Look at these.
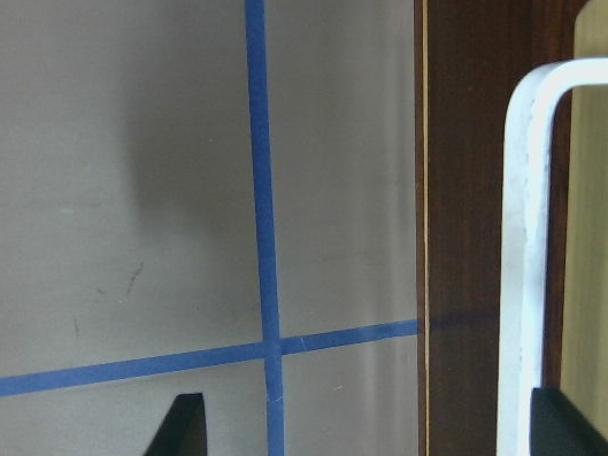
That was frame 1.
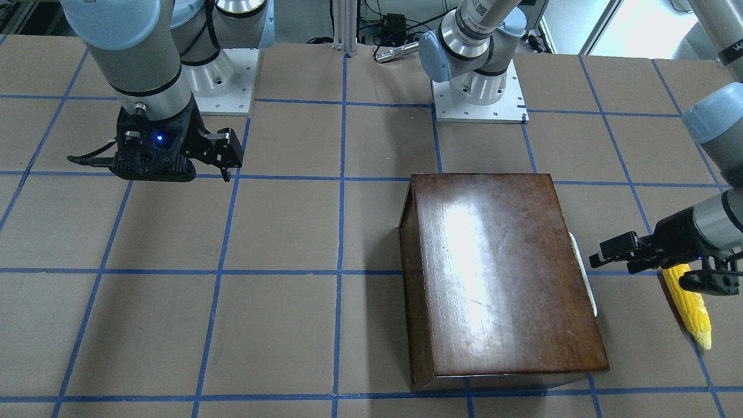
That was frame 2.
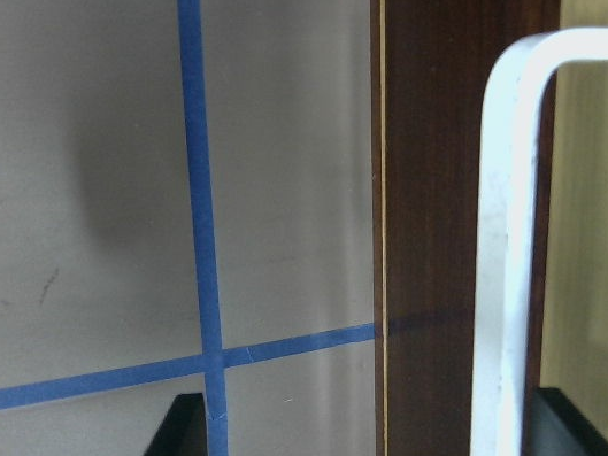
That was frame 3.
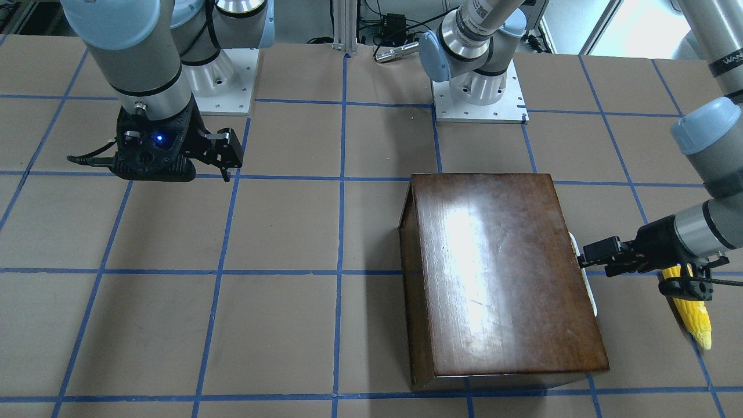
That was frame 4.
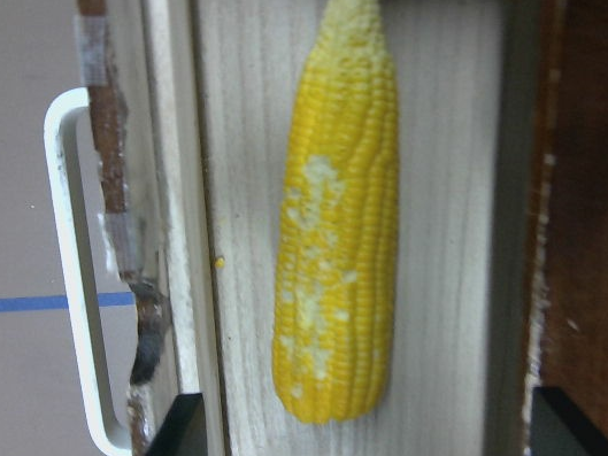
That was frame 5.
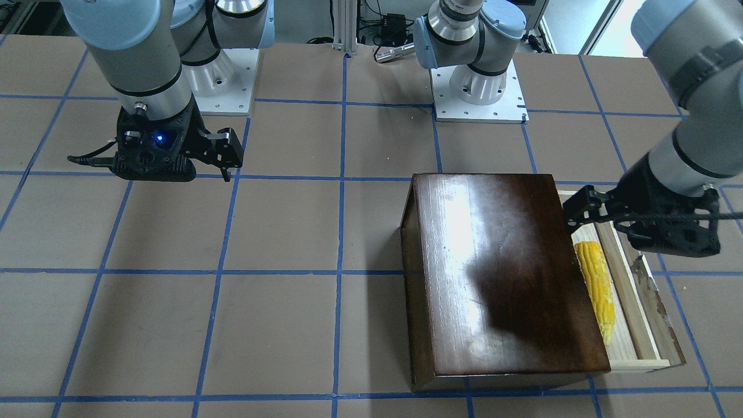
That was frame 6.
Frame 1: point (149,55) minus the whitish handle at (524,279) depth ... 10.8cm
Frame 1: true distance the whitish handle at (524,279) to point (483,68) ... 11.4cm
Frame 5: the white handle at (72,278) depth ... 23.6cm
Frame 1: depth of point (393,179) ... 31.0cm
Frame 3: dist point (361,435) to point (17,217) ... 22.0cm
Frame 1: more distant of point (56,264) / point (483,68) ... Point (56,264)
